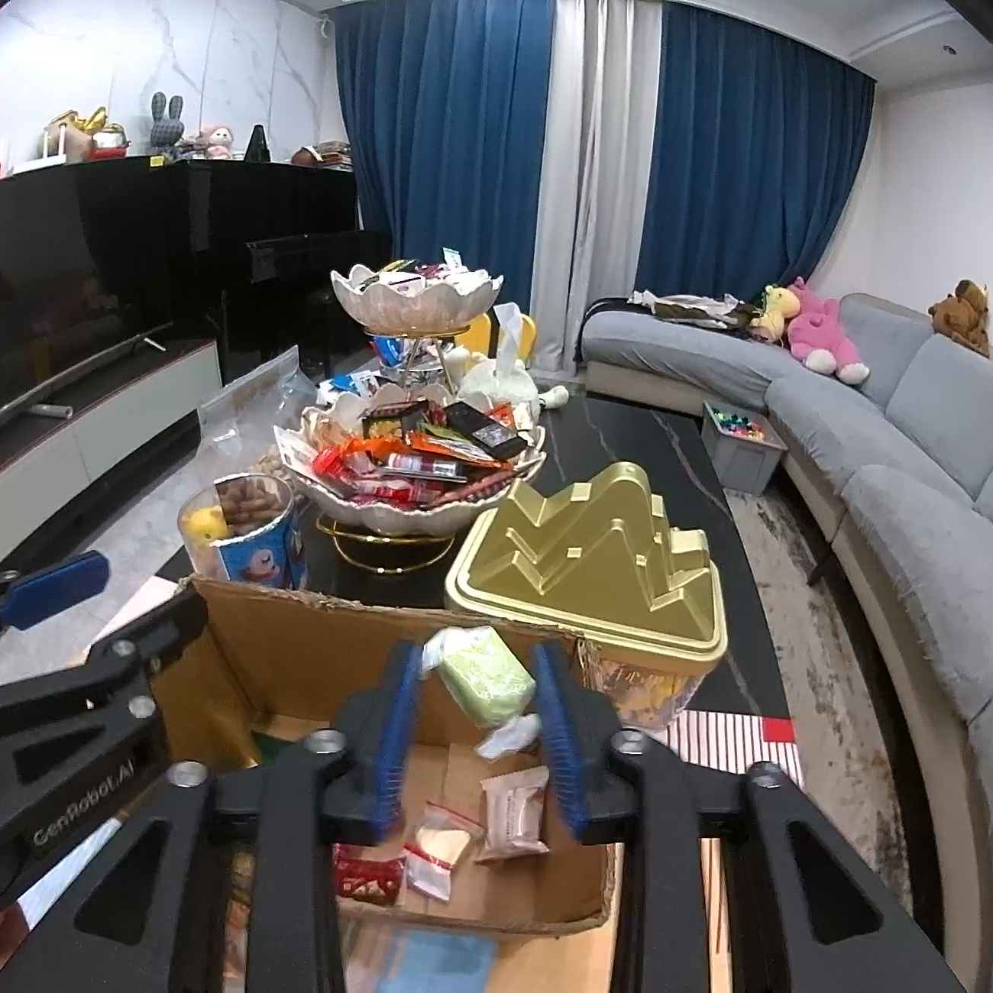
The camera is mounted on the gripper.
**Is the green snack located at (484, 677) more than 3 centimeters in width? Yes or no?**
No.

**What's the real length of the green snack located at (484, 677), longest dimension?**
2.8 centimeters.

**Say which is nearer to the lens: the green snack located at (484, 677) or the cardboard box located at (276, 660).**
The green snack.

